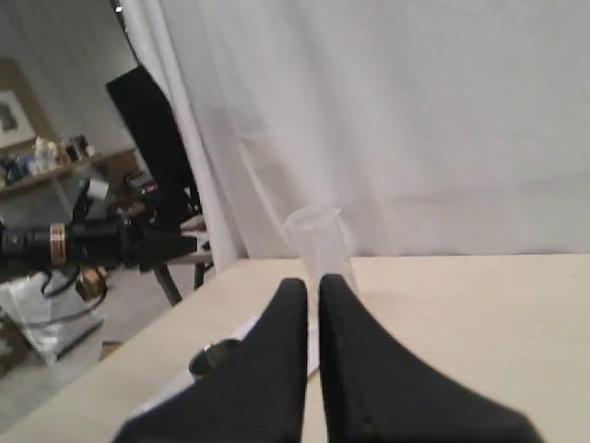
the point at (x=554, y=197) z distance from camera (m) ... 0.667
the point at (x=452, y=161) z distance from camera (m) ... 0.734
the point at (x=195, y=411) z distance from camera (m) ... 0.061
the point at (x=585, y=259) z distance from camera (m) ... 0.678
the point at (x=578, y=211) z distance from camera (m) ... 0.656
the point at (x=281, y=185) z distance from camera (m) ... 0.965
